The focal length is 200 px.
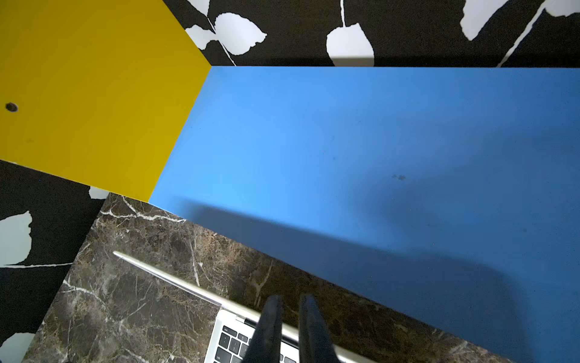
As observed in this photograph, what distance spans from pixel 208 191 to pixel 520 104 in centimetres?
29.3

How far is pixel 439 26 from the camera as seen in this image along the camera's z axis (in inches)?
9.59

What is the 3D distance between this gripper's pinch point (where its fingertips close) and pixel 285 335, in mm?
226

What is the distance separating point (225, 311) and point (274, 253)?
20.4 cm

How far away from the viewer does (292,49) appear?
34.5 centimetres

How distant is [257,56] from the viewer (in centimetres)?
38.5

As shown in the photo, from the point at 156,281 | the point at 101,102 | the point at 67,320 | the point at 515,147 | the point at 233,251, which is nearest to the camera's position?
the point at 515,147

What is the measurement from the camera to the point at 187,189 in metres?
0.244

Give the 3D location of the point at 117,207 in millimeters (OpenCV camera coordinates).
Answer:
(-409, 48, 487)

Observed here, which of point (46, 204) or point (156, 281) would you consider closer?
point (156, 281)

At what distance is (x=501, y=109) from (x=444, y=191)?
0.079m

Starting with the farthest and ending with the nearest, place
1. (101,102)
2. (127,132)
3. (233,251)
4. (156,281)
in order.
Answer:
(156,281) → (233,251) → (127,132) → (101,102)

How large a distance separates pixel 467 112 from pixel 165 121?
316 mm

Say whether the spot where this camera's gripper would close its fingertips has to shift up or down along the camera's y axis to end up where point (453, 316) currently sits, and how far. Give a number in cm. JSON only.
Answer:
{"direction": "down", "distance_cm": 3.1}

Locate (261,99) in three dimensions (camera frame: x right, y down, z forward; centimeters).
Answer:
(-3.1, -10.0, 25.1)

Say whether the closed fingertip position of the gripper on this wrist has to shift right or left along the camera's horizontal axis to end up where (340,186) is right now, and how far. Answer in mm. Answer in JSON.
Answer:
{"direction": "right", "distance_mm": 49}

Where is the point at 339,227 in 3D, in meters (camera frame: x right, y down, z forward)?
(0.045, 0.033, 0.177)

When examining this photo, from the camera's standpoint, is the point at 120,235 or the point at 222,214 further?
the point at 120,235

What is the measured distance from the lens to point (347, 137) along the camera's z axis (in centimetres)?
20.0

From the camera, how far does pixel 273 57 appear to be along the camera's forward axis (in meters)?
0.374

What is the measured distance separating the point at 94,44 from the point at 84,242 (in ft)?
1.646

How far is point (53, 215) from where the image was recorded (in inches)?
17.77

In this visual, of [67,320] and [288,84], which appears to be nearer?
[288,84]

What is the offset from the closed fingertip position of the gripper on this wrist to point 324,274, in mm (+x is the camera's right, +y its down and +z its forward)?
(30, 17, 73)

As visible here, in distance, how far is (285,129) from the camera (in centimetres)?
22.7

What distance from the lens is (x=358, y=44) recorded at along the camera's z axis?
0.298 meters

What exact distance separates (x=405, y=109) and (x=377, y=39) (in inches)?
6.06
